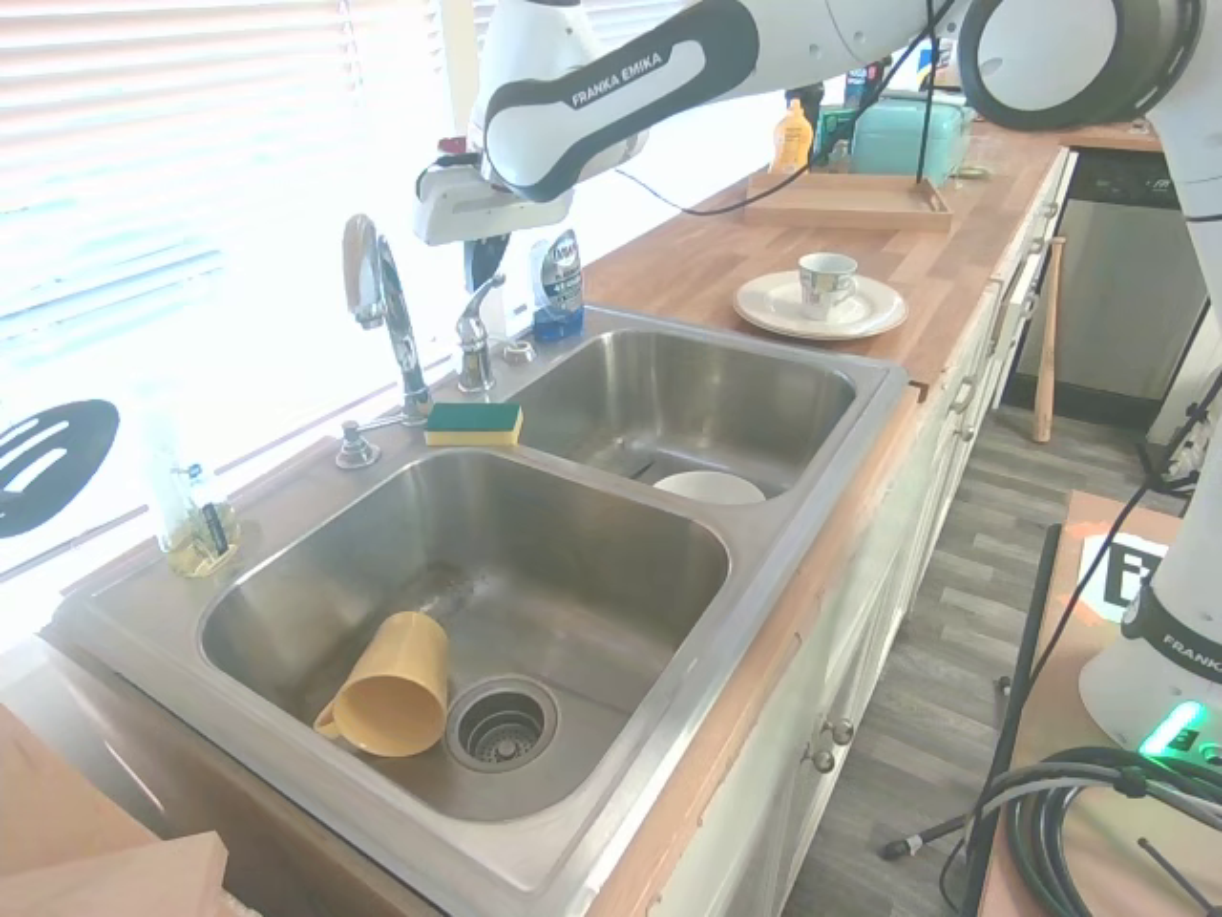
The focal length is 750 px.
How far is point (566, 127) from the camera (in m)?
0.61
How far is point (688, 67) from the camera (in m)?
0.56
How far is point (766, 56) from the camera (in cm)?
54.7
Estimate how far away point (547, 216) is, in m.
0.88
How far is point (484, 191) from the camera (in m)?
0.79
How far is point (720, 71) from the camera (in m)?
0.55
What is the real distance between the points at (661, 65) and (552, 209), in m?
0.33
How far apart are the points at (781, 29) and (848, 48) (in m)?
0.05
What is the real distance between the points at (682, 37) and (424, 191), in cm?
32.4
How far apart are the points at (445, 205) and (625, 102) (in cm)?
26.1
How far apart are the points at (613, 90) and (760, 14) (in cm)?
11.9
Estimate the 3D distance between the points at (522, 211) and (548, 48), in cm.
19.5
